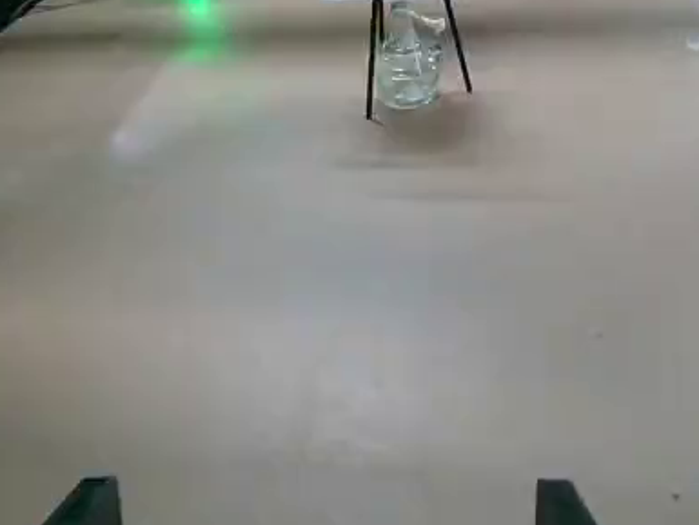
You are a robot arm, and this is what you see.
Query: In this picture, how far from the camera is the point at 313,218, in centimetres?
Result: About 58.7 centimetres from the camera.
Query: Distance of the point at 625,180 from the lens, in centimetres?
Result: Its depth is about 57.2 centimetres.
Query: Need depth of the point at 33,386 from the camera. Answer in centimetres.
Result: It's 48.5 centimetres away.
Query: The point at 22,318 and the point at 523,48: which one is nearer to the camera?
Result: I'd say the point at 22,318.
Query: What's the distance from my viewpoint to the point at 407,418, in centimetres?
Result: 42.5 centimetres from the camera.
Query: How far is the point at 313,218 located from the point at 672,476, in centimetres?
Result: Close to 33.2 centimetres.
